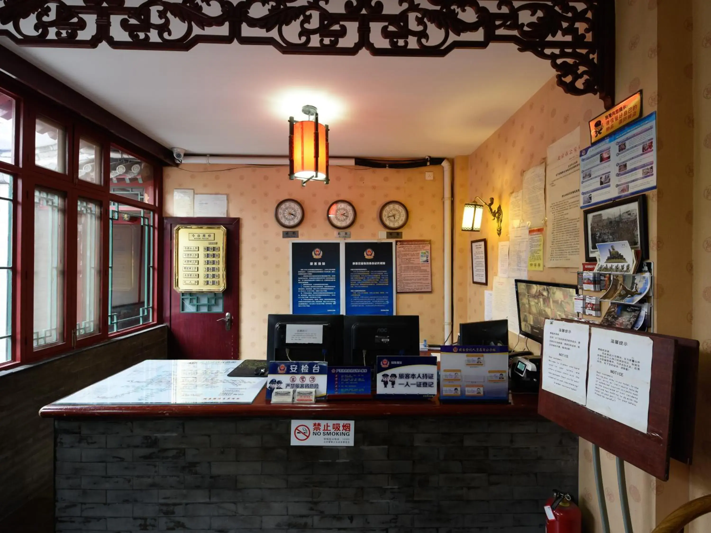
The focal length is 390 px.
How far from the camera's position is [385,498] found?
1.96 metres

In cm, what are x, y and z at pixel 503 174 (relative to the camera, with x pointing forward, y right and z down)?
(351, 135, -84)

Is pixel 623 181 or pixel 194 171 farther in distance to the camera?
pixel 194 171

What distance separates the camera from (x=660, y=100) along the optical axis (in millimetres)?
1524

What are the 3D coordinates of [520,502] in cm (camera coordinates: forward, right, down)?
(197, 84, 120)

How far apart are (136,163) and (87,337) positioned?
195 centimetres

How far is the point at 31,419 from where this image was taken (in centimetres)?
272

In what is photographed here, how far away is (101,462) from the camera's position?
1938 millimetres

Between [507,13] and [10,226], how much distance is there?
3.41 m

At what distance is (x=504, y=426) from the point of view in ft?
6.46

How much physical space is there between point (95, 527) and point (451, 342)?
362 cm

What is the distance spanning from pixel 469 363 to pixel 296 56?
6.90ft

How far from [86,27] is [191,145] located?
2.25m

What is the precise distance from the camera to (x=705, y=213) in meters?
1.46

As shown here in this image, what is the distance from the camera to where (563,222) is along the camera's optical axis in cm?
249

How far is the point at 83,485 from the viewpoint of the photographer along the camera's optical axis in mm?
1934

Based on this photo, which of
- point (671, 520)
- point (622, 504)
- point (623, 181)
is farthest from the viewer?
point (623, 181)

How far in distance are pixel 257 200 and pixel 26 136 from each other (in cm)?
224

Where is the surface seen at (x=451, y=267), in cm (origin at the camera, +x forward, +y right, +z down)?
(459, 114, 1)

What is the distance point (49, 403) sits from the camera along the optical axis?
9.62 feet

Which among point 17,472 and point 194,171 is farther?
point 194,171

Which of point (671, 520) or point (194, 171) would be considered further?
point (194, 171)

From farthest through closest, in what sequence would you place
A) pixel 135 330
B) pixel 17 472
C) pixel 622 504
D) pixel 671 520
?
pixel 135 330, pixel 17 472, pixel 622 504, pixel 671 520
